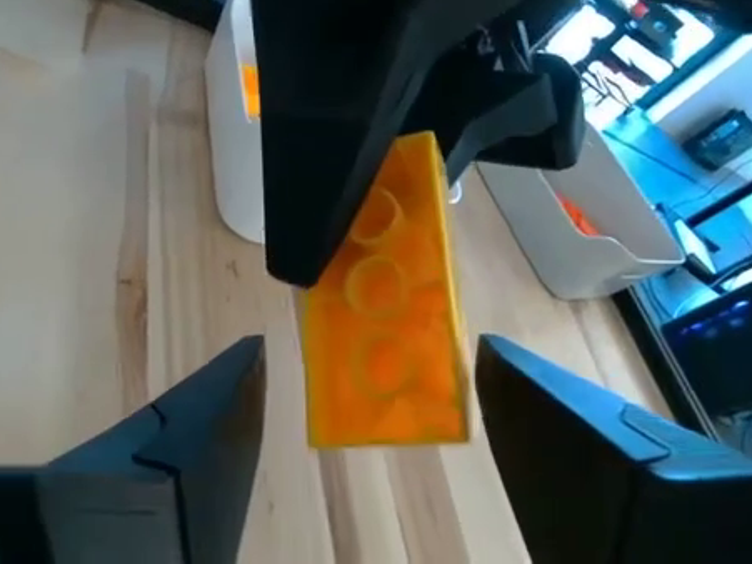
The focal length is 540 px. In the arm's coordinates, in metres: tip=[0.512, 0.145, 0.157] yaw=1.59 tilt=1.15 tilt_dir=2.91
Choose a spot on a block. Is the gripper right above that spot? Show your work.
Block: pixel (386, 297)
Where the gripper would land: (377, 357)
Offset right in the image ≈ -0.005 m
Offset up in the image ≈ 0.005 m
Image right, in the arm's axes = (cos(yaw), sin(yaw)) = (cos(1.59), sin(1.59)) = (-0.019, 1.000)
Image up, in the arm's axes = (-sin(yaw), cos(yaw)) = (-1.000, -0.019)
Move = offset right * image right + offset up * image up = -0.005 * (-0.019, 1.000) + 0.005 * (-1.000, -0.019) = (-0.005, -0.005) m
Target = tip + move = (0.512, 0.145) + (-0.005, -0.005) = (0.507, 0.140) m
Distance to move = sqrt((-0.005)^2 + (-0.005)^2) = 0.007 m
Lined up (within 0.02 m)? 0.007 < 0.02, so yes
